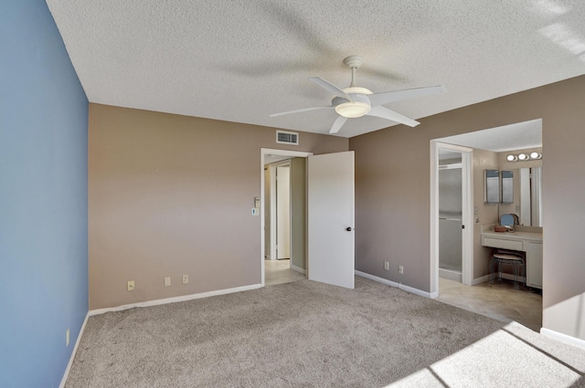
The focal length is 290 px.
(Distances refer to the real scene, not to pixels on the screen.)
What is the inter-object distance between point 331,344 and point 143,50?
2.95m

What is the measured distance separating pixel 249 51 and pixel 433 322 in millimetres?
3247

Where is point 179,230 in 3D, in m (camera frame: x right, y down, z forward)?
(-1.50, 0.48, 3.84)

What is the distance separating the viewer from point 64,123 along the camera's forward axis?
2.25 meters

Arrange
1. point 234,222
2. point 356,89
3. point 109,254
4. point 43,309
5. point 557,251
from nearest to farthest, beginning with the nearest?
point 43,309, point 356,89, point 557,251, point 109,254, point 234,222

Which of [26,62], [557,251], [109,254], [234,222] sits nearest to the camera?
[26,62]

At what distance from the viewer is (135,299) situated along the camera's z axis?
11.7ft

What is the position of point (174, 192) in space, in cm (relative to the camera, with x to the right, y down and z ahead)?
(-156, -2, 382)

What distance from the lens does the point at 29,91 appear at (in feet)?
4.90

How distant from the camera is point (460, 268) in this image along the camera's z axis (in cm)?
479

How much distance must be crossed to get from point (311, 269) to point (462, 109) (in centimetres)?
318

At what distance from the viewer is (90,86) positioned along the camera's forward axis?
2.90 metres

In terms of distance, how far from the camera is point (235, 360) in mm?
2420

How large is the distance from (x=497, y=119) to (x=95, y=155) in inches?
182

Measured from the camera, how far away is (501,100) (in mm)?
3209

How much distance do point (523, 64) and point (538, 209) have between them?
3.04 m

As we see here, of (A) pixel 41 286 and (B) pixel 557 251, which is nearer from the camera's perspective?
(A) pixel 41 286

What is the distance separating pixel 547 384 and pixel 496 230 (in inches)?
122

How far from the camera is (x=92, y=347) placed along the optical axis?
2.60m

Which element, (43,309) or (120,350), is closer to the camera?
(43,309)

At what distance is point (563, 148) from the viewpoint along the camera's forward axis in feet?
9.00

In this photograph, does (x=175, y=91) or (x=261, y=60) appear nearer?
(x=261, y=60)

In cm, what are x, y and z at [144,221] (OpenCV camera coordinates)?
(-185, 34, 363)
